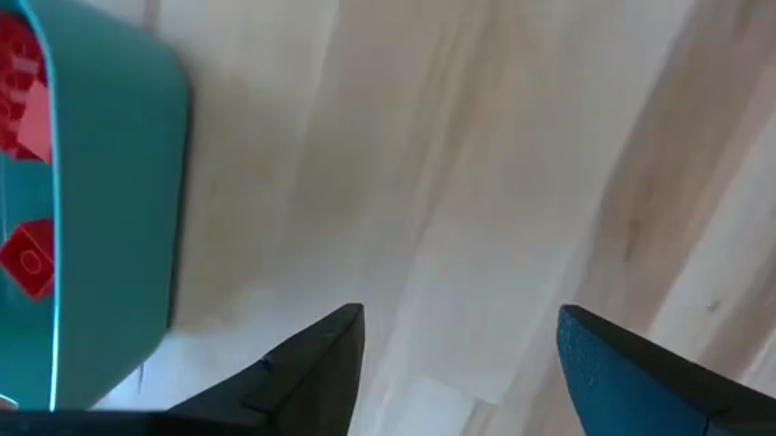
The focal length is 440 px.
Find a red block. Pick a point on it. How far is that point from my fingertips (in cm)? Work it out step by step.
Where the fingertips would meet: pixel (470, 327), depth ~ 11.0 cm
Red block: pixel (23, 254), depth ~ 23.2 cm
Ahead = object depth - fingertip depth = 23.2 - 11.0 = 12.2 cm
Right of the fingertips ~ -22.5 cm
Down from the fingertips ~ -1.7 cm
Distance = sqrt(ahead**2 + right**2 + down**2) = sqrt(12.2**2 + (-22.5)**2 + (-1.7)**2) = 25.7 cm
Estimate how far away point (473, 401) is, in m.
0.221
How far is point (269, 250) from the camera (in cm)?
22.7
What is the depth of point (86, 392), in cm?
18.9
